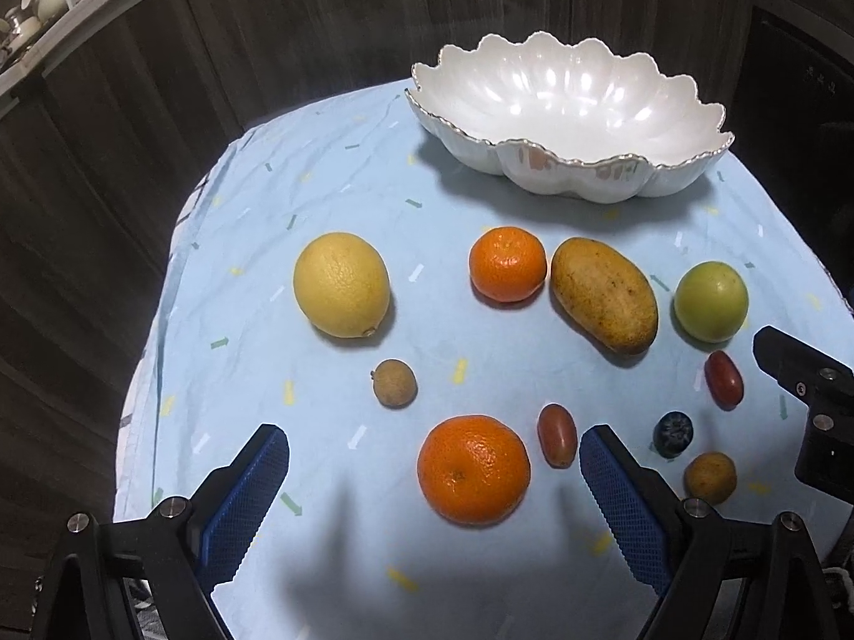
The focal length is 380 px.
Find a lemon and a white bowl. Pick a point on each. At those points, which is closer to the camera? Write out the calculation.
Lemon: at (339, 274), depth ≈ 18.9 cm
White bowl: at (589, 121), depth ≈ 32.5 cm
Depths: 18.9 < 32.5
Closer: lemon
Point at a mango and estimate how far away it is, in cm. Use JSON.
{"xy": [599, 288], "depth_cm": 18.6}
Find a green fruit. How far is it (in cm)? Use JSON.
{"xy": [710, 299], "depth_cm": 16.9}
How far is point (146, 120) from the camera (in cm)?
46.9
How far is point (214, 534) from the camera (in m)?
0.061
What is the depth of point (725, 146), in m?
0.198
